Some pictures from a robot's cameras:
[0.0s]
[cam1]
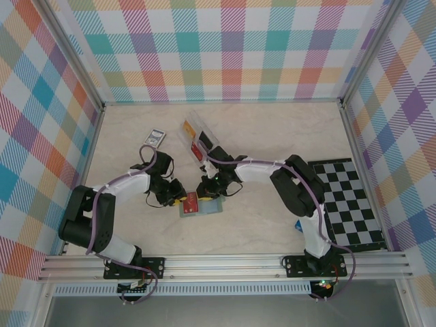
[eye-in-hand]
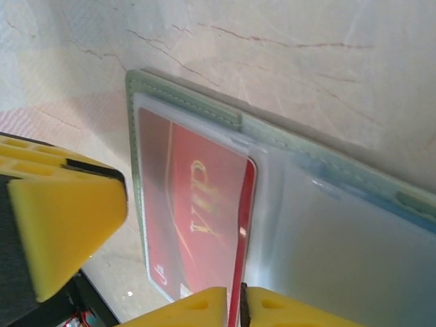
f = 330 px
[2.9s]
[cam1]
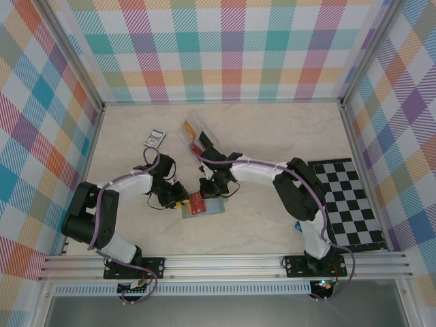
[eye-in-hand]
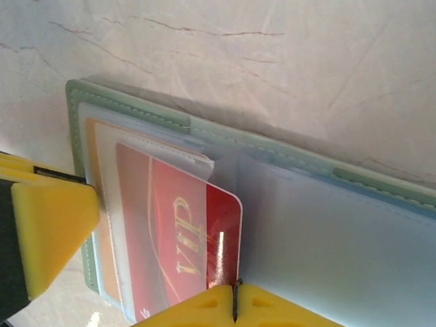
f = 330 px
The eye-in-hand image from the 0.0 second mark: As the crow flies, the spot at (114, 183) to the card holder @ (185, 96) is 3.8 cm.
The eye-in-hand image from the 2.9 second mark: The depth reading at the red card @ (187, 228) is 10.8 cm.
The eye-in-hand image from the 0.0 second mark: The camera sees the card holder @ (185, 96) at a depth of 11.0 cm.
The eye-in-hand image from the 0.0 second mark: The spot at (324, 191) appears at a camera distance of 8.1 cm.
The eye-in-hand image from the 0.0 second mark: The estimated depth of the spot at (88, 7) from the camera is 13.7 cm.
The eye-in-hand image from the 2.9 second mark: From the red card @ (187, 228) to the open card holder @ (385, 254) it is 5.9 cm.
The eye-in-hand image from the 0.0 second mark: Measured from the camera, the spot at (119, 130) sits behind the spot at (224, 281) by 3.1 cm.
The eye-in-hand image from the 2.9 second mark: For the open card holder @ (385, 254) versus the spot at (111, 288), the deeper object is the spot at (111, 288).
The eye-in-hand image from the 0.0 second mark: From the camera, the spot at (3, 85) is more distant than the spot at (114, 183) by 17.9 cm.
